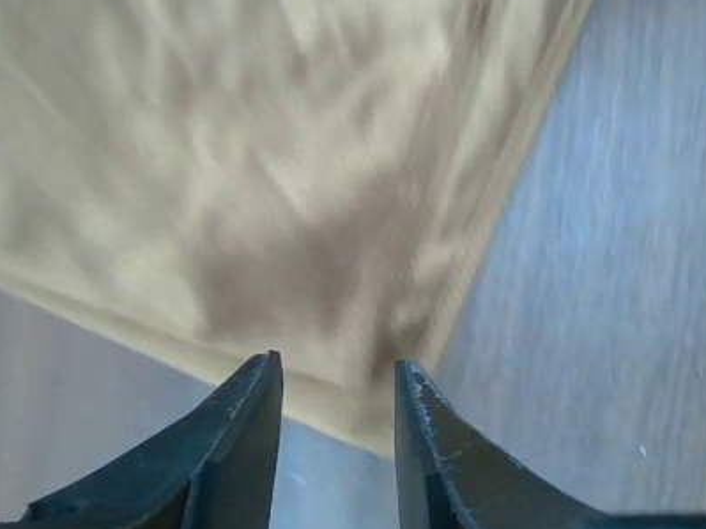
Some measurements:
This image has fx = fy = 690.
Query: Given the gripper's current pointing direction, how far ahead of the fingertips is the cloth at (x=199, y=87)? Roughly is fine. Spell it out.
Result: One hundred thirty-one millimetres.
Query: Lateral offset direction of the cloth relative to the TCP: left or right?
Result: Left.
